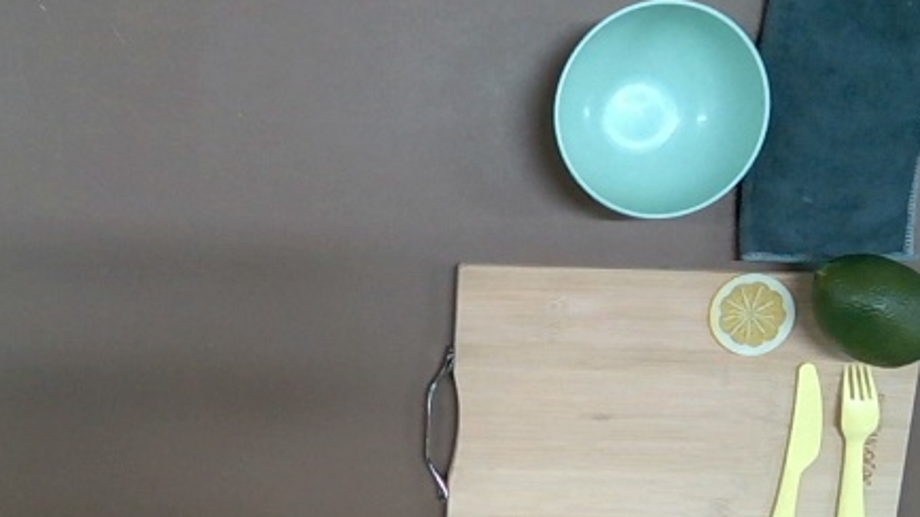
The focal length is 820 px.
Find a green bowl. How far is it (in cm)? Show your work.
Position in the image: (664, 96)
Edges: (661, 1), (661, 217)
Apparent size = 217 - 1 = 216 px
Physical size ≈ 13.5 cm
Depth = focal length · physical size / apparent size = 820 · 13.5 / 216 = 51.2 cm
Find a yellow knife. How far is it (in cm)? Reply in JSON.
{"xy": [806, 424], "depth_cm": 58.4}
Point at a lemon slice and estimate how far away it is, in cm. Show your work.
Position in the image: (749, 308)
Edges: (711, 314), (793, 314)
Apparent size = 793 - 711 = 82 px
Physical size ≈ 5.7 cm
Depth = focal length · physical size / apparent size = 820 · 5.7 / 82 = 57.0 cm
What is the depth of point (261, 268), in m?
0.583
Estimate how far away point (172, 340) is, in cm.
59.4
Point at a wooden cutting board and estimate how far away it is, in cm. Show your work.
Position in the image: (617, 456)
Edges: (458, 421), (907, 435)
Apparent size = √((907 - 458)² + (435 - 421)²) = 449 px
Physical size ≈ 32.5 cm
Depth = focal length · physical size / apparent size = 820 · 32.5 / 449 = 59.4 cm
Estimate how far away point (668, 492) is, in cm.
59.6
